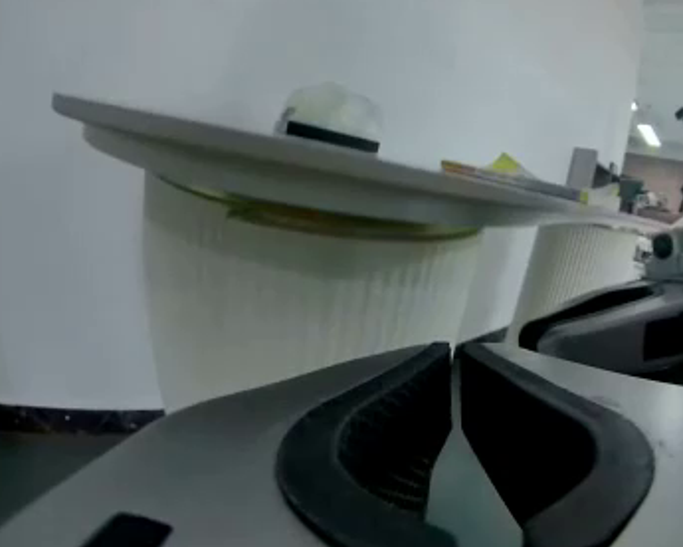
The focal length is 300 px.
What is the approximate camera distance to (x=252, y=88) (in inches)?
21.52

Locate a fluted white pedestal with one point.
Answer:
(307, 286)

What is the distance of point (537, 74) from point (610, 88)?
0.949 m

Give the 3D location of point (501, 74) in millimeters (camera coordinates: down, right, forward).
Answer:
(-657, 495, 741)

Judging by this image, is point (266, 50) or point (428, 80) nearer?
point (266, 50)

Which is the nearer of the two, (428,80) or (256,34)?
(256,34)

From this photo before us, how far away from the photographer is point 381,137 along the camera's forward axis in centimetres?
69.5

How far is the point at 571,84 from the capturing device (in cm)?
90.2

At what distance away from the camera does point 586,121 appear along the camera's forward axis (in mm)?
1061

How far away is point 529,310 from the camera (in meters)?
0.702

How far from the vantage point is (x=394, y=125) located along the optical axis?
2.276 feet

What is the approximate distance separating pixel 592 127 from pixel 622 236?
1150 mm

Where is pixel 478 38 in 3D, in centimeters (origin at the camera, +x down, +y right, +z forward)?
(-70.5, 36.5, 65.4)

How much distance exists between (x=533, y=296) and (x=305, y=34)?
841 millimetres

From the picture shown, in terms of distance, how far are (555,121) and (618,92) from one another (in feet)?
3.246

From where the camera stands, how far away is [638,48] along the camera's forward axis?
1.061 m

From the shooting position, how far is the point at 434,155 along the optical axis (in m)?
0.780

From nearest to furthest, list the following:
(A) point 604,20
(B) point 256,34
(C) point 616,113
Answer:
(B) point 256,34 < (A) point 604,20 < (C) point 616,113
